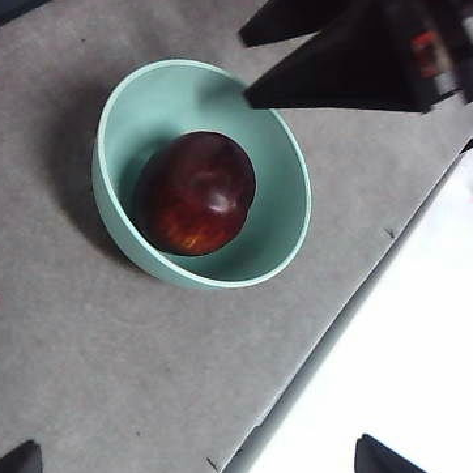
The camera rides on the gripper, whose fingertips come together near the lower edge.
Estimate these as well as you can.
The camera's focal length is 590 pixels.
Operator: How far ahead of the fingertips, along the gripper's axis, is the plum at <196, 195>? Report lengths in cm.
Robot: Around 18.5 cm forward.
